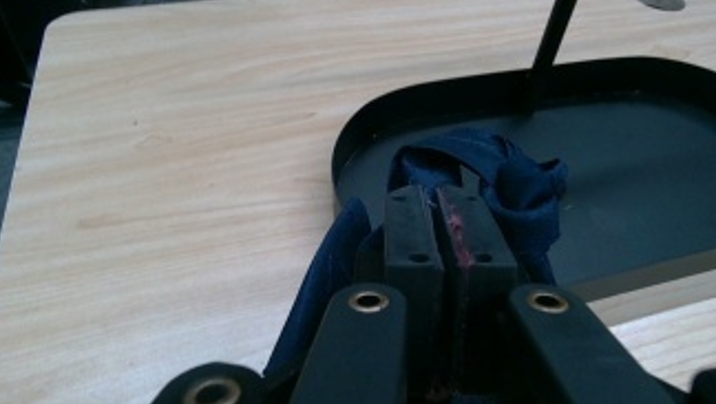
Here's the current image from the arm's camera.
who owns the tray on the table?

Can't tell from the photo.

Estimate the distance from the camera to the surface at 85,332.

~221 millimetres.

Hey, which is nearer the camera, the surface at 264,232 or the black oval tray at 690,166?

The surface at 264,232.

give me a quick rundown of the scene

A dark gripper is in the foreground with navy blue fabric bunched around its jaws. Behind it, a black tray with rounded corners and a raised rim sits on a light wood-grain table. A thin dark rod rises near the tray's far edge.

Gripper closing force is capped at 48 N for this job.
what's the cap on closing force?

48 N

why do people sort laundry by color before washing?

To stop dye from dark clothes bleeding onto lighter ones.

